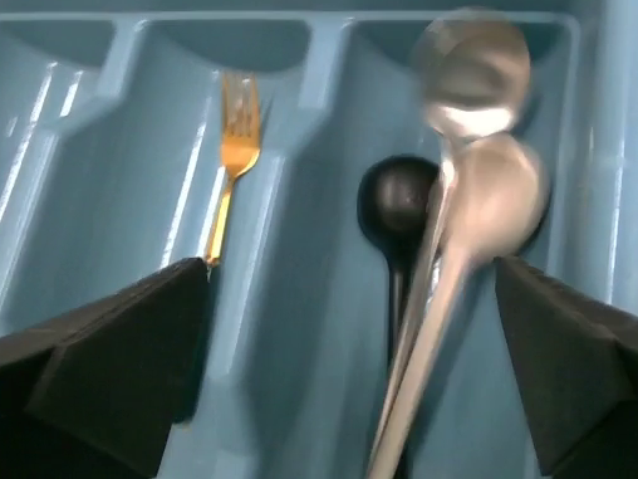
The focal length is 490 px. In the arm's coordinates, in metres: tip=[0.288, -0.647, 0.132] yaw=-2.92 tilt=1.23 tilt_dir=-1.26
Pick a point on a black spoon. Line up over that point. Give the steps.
Black spoon: pixel (394, 189)
Where the gripper would land: (401, 306)
Offset right in the image: about 0.004 m
Offset up in the image: about 0.048 m
Image right, in the arm's axes = (cos(yaw), sin(yaw)) = (cos(-2.92), sin(-2.92)) = (-0.976, -0.220)
Image up, in the arm's axes = (-sin(yaw), cos(yaw)) = (0.220, -0.976)
Move = offset right * image right + offset up * image up = 0.004 * (-0.976, -0.220) + 0.048 * (0.220, -0.976) = (0.007, -0.048) m
New position = tip + move = (0.288, -0.647) + (0.007, -0.048) = (0.295, -0.695) m
Distance to move = sqrt(0.007^2 + (-0.048)^2) = 0.049 m
Lined up before the move (within 0.02 m)? 0.049 >= 0.02, so no
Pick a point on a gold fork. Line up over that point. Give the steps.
Gold fork: pixel (239, 87)
Where the gripper would land: (401, 306)
Offset right in the image: about -0.091 m
Offset up in the image: about 0.129 m
Image right, in the arm's axes = (cos(yaw), sin(yaw)) = (cos(-2.92), sin(-2.92)) = (-0.976, -0.220)
Image up, in the arm's axes = (-sin(yaw), cos(yaw)) = (0.220, -0.976)
Move = offset right * image right + offset up * image up = -0.091 * (-0.976, -0.220) + 0.129 * (0.220, -0.976) = (0.117, -0.106) m
New position = tip + move = (0.288, -0.647) + (0.117, -0.106) = (0.405, -0.753) m
Distance to move = sqrt(0.117^2 + (-0.106)^2) = 0.158 m
Lined up before the move (within 0.02 m)? 0.158 >= 0.02, so no
